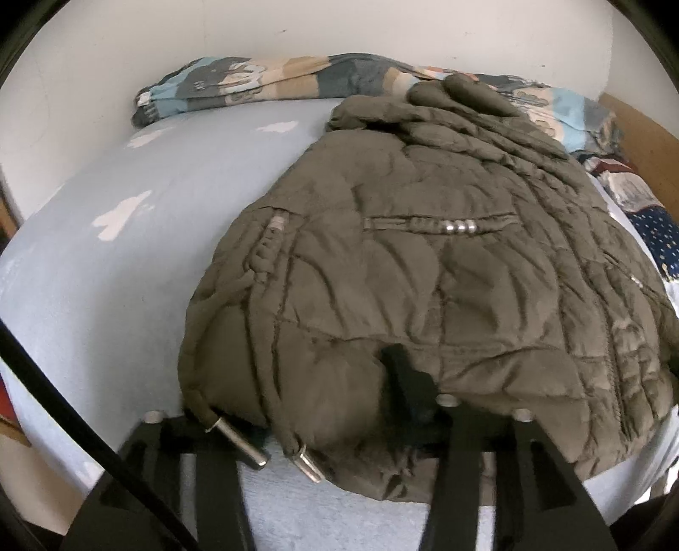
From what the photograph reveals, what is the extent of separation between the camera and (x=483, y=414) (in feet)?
0.220

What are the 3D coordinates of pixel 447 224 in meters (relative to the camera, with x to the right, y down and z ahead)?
(0.080, -0.043, 0.175)

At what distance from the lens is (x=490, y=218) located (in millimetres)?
179

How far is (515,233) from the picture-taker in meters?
0.170

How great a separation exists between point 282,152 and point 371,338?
0.301 meters

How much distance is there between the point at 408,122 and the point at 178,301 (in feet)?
1.029

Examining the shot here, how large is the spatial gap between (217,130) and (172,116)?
40.6 cm

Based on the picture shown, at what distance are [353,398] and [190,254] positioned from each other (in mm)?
175

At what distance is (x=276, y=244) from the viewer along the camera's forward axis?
0.463 ft

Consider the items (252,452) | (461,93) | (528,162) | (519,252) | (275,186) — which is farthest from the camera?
(461,93)

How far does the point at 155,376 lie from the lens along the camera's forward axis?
0.126m

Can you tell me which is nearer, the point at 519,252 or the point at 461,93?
the point at 519,252

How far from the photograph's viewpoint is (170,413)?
4.44 inches

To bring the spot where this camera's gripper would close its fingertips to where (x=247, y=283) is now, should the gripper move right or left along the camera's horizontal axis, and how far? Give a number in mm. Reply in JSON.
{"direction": "left", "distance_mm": 42}

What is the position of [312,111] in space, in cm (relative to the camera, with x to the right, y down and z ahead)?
(-5.6, -37.9, 48.8)

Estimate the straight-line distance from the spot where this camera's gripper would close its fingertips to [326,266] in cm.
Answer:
4.4

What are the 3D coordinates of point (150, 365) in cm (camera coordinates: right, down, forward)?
(-12.0, 5.3, 13.0)

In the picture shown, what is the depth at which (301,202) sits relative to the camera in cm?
17.3

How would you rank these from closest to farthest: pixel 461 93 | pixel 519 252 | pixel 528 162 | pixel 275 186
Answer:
1. pixel 519 252
2. pixel 275 186
3. pixel 528 162
4. pixel 461 93

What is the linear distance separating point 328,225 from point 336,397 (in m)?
0.103

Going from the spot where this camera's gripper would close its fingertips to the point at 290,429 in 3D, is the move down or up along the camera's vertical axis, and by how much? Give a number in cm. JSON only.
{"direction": "down", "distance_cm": 1.8}

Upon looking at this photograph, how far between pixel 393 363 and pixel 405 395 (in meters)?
0.020

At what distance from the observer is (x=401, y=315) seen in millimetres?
129

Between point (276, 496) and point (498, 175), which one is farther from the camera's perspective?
point (498, 175)

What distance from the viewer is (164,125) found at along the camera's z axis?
517mm

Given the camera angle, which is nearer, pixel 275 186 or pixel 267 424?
pixel 267 424

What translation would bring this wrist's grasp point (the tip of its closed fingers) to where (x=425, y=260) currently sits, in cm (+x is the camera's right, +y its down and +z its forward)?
(5.5, -4.8, 2.4)
